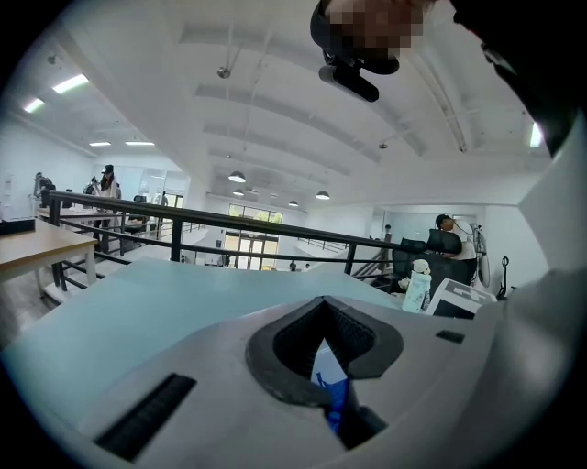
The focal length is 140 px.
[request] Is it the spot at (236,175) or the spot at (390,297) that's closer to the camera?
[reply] spot at (390,297)
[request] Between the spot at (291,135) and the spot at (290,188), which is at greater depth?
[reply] spot at (290,188)
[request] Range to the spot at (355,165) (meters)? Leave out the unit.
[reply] 4.68
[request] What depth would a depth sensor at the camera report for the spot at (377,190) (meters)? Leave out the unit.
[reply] 4.30
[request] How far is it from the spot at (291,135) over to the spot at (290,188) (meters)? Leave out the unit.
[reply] 3.12
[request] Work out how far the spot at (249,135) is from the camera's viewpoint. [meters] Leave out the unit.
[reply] 3.84
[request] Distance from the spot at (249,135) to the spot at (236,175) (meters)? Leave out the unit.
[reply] 1.47
